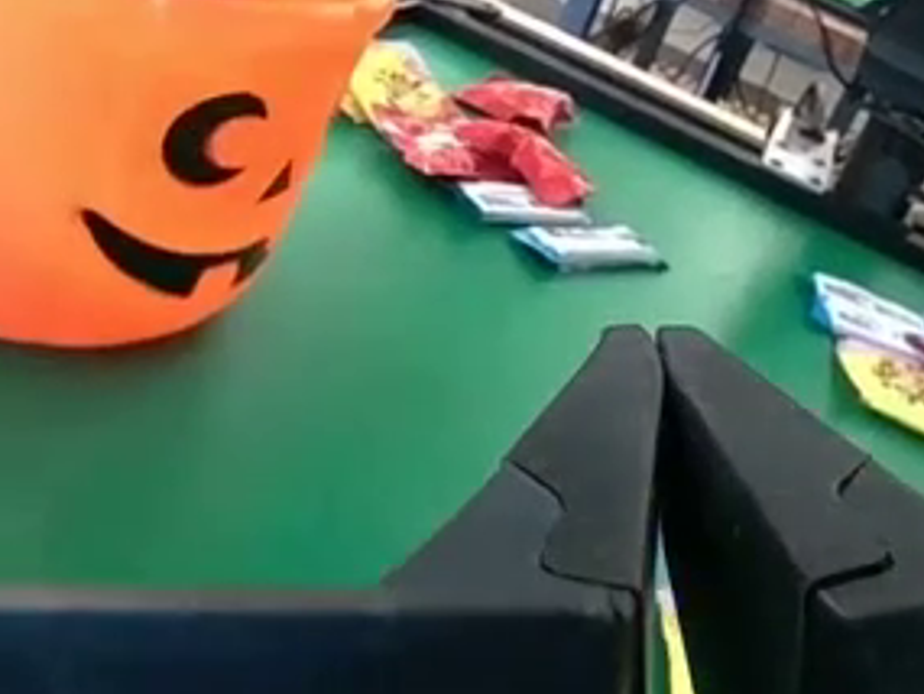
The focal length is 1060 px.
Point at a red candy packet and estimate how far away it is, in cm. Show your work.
Location: (543, 105)
Edges: (464, 88), (573, 117)
Size in pixels = sqrt((573 - 464)**2 + (117 - 88)**2) = 113 px
True size ~ 7.6 cm
Depth = focal length * true size / size in pixels = 1060 * 7.6 / 113 = 71.3 cm
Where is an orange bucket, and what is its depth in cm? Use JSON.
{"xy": [59, 144], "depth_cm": 27.4}
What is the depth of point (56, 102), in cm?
26.7
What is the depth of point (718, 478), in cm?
7.8
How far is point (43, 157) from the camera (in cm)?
27.6
